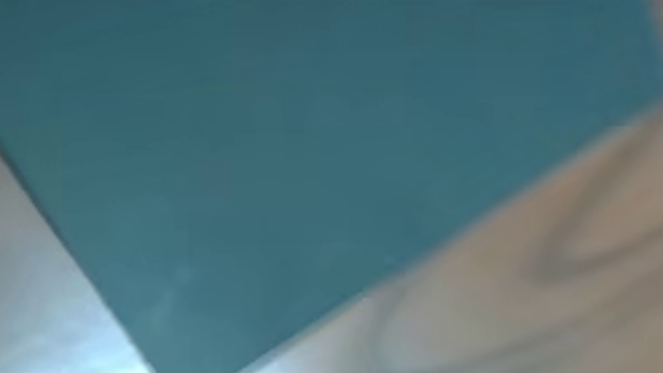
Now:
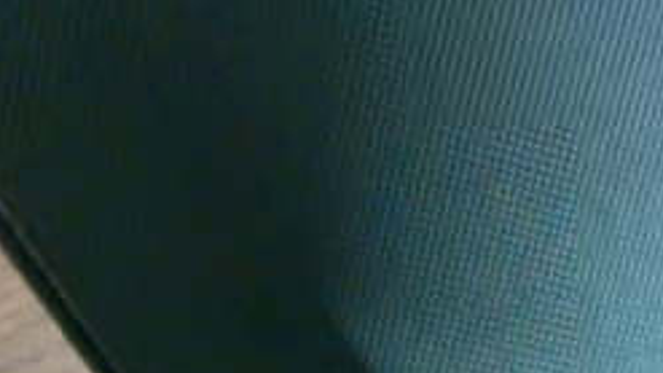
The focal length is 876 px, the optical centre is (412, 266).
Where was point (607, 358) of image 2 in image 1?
[203, 143]
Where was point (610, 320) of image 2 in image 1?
[204, 128]
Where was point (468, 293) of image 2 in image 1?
[141, 114]
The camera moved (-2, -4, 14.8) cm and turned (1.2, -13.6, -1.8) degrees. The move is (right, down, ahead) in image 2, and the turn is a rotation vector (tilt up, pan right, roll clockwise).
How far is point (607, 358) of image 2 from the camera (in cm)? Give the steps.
Same point in image 1: (203, 143)
Lens distortion: small
With the camera's turn undone = (203, 143) rotated by (-1.2, 13.6, 1.8) degrees = (419, 162)
Shift in y = 162 − 358 = -196 px
Pixels from centre = 162 − 266 = -104 px
Depth = (focal length × move down − pixels from centre × move ahead) ÷ shift = (876 × (-4) − (-104) × 14.8) ÷ (-196) = (-3504 − (-1539.2)) ÷ (-196) = -1964.8 ÷ (-196) = 10.0 cm
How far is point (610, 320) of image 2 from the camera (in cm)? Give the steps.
Same point in image 1: (204, 128)
Lens distortion: small
With the camera's turn undone = (204, 128) rotated by (-1.2, 13.6, 1.8) degrees = (420, 147)
Shift in x = 420 − 610 = -190 px
Pixels from centre = 420 − 412 = 8 px
Depth = (focal length × move right − pixels from centre × move ahead) ÷ shift = (876 × (-2) − 8 × 14.8) ÷ (-190) = (-1752 − 118.4) ÷ (-190) = -1870.4 ÷ (-190) = 9.8 cm
